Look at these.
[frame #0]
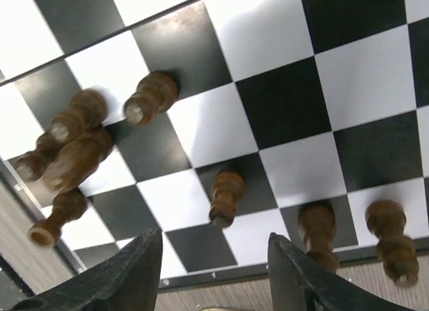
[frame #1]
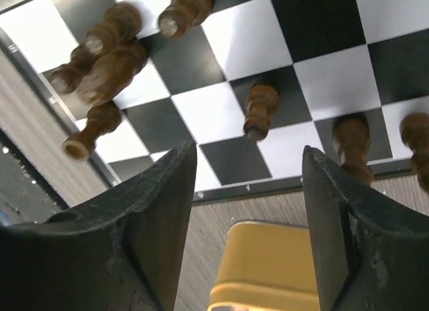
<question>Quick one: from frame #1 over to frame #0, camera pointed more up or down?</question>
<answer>up</answer>
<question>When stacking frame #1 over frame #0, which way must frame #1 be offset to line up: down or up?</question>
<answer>down</answer>
